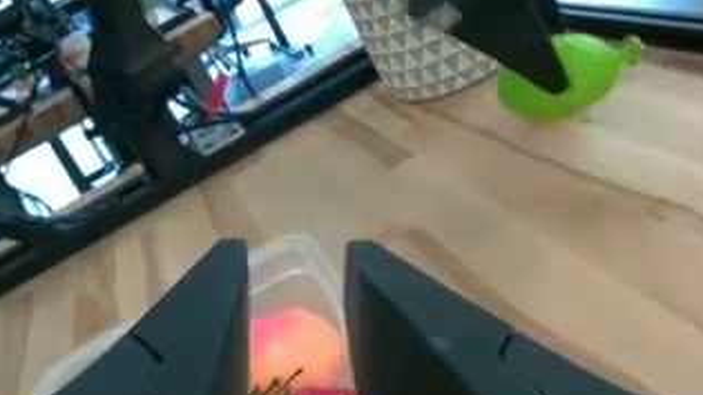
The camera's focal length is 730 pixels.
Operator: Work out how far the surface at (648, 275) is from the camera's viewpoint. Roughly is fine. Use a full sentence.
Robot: The z-distance from the camera to the surface at (648, 275) is 366 millimeters.
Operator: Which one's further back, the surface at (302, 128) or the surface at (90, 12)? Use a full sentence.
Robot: Between the surface at (90, 12) and the surface at (302, 128), the one that lies farther from the camera is the surface at (302, 128).
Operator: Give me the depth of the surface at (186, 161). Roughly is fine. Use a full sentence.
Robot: From the lens, the surface at (186, 161) is about 741 millimeters away.
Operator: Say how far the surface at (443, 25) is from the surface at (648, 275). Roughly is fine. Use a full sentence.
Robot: distance from the surface at (443, 25) to the surface at (648, 275) is roughly 155 millimeters
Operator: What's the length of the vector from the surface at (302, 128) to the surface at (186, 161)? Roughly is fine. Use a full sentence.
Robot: From the surface at (302, 128) to the surface at (186, 161) it is 125 millimeters.
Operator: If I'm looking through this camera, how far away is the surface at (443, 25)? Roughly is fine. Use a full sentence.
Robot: From where the picture was taken, the surface at (443, 25) is about 381 millimeters away.
